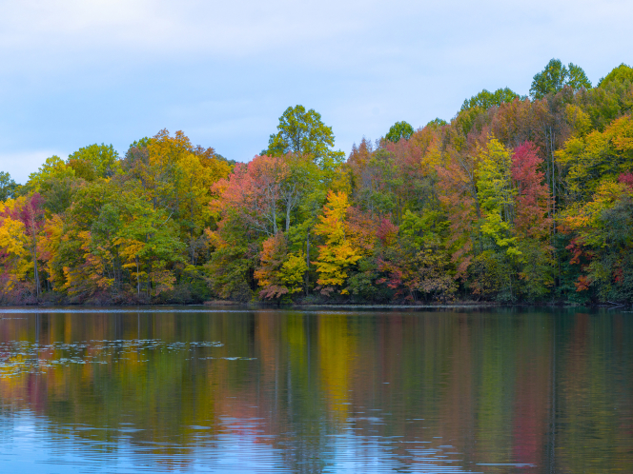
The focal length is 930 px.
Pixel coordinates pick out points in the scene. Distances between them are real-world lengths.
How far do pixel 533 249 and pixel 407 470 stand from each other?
2314 inches

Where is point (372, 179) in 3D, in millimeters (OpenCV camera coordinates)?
(4485, -4736, 77869)

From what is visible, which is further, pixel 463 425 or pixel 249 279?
pixel 249 279

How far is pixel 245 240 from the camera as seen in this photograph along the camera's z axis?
7910 centimetres

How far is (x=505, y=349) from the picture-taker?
26636 millimetres

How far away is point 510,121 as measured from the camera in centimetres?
7925

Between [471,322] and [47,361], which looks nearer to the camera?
[47,361]

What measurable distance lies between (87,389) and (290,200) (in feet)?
203

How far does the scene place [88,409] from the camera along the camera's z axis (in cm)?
1466

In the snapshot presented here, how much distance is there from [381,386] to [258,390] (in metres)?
2.32

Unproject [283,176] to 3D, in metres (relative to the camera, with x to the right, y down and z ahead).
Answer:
(-2.77, -5.01, 77.61)

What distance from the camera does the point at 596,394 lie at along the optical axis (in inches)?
663

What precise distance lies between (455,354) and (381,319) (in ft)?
68.7

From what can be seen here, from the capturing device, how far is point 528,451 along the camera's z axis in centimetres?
1167

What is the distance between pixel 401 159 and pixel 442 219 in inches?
281

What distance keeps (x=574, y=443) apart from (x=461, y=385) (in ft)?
18.9

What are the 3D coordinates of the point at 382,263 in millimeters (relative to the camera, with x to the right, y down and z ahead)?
(4900, 1978, 71561)

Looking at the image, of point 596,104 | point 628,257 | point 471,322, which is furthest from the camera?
point 596,104

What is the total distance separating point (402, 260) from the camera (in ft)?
235

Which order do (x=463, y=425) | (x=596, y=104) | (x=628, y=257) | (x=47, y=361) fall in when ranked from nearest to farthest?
(x=463, y=425), (x=47, y=361), (x=628, y=257), (x=596, y=104)

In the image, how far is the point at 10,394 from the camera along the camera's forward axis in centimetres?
1624

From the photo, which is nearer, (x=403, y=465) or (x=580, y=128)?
(x=403, y=465)

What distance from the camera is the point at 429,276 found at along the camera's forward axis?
70.8 metres
